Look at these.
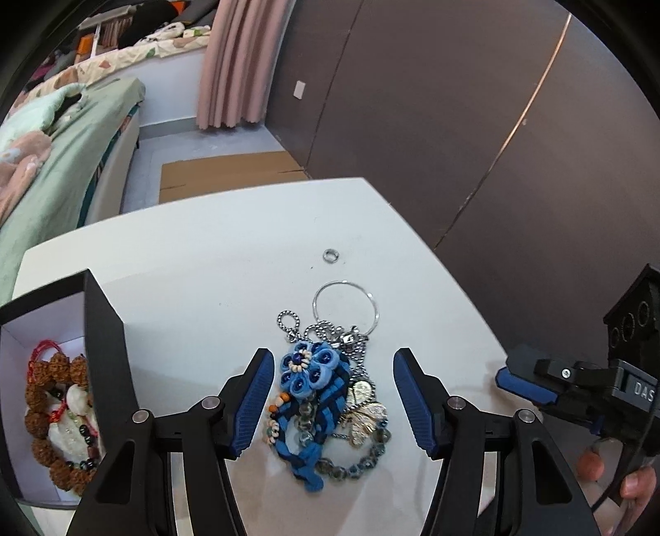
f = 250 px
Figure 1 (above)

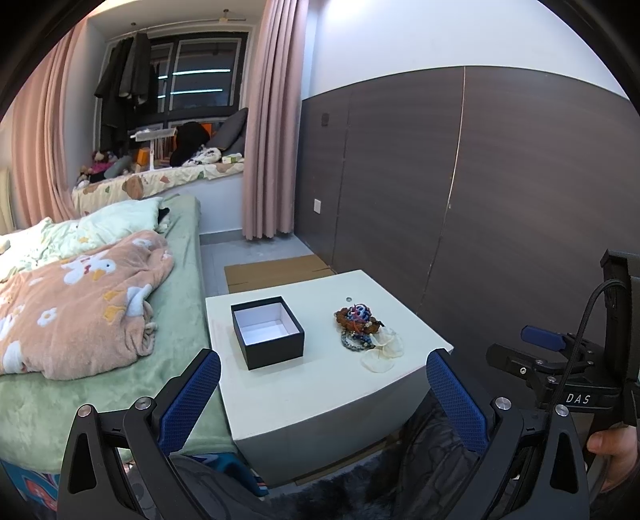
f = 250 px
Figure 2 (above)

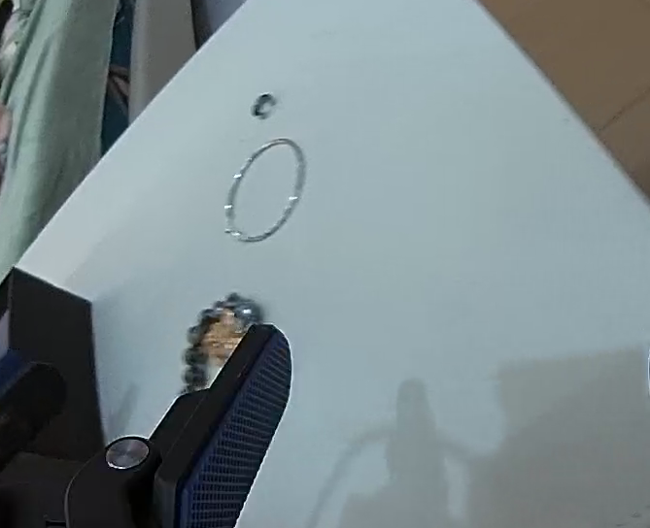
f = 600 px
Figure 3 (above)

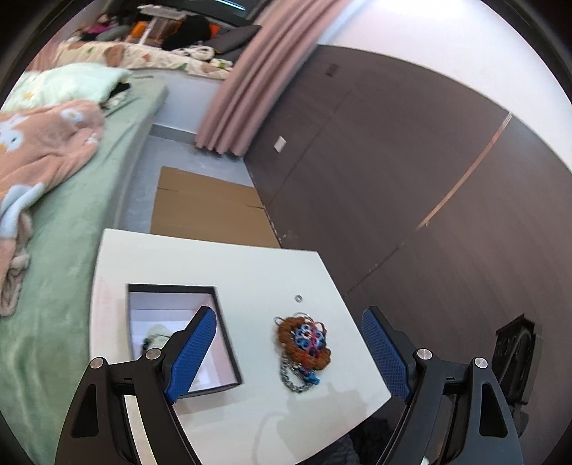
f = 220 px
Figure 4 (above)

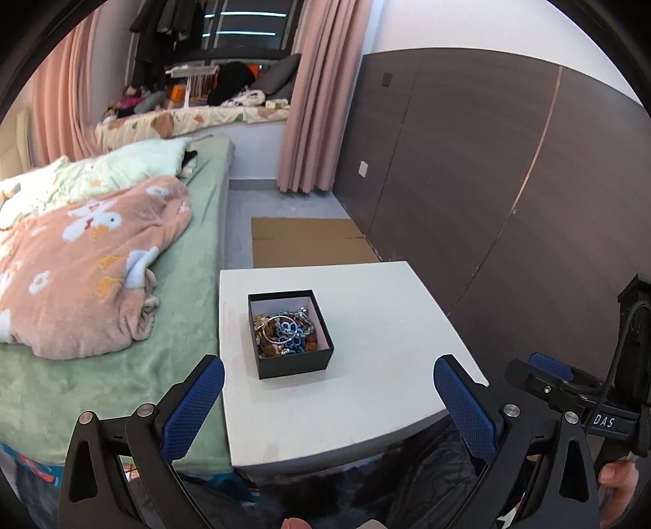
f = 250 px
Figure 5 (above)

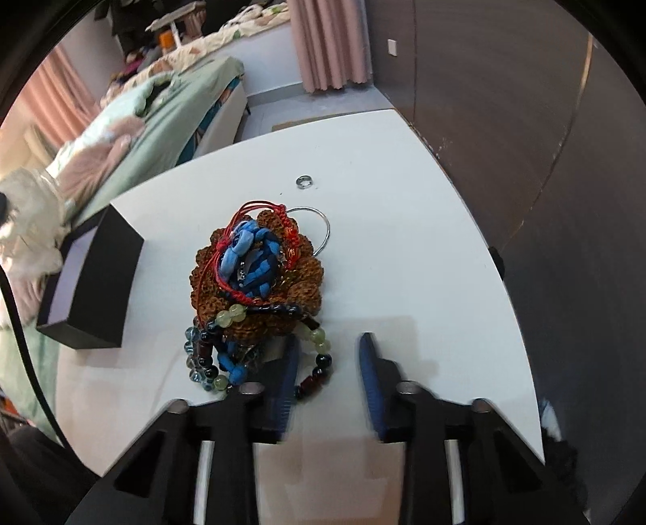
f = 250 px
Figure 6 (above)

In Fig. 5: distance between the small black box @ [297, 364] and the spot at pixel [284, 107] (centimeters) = 172.0
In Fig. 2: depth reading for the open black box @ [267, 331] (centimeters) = 46.9
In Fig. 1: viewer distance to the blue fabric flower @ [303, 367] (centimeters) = 13.5
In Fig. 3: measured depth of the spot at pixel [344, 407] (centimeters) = 20.2
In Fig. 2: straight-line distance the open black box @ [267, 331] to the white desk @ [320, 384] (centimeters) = 15.9
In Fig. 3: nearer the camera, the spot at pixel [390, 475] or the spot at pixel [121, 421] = spot at pixel [390, 475]
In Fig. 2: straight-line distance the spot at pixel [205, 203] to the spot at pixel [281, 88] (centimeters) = 104.8
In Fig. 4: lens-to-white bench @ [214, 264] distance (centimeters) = 33.4
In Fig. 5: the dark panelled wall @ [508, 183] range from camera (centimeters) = 58.7
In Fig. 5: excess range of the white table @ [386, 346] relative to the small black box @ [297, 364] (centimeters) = 9.0
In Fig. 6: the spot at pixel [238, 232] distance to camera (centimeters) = 12.1
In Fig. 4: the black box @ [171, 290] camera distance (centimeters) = 21.1
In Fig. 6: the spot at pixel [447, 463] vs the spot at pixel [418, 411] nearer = spot at pixel [447, 463]
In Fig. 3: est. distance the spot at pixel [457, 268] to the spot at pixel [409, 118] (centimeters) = 7.0
